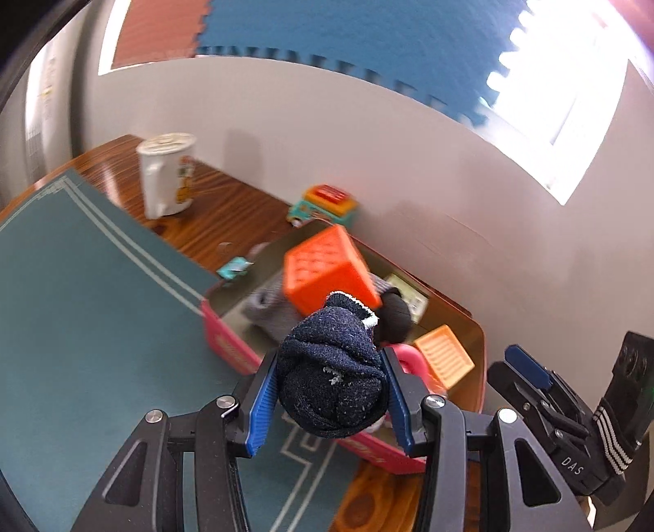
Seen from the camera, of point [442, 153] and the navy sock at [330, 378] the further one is point [442, 153].
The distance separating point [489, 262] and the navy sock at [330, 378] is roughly 30.4 centimeters.
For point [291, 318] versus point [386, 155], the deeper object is point [386, 155].
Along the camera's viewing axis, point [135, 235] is 25.2 centimeters out.
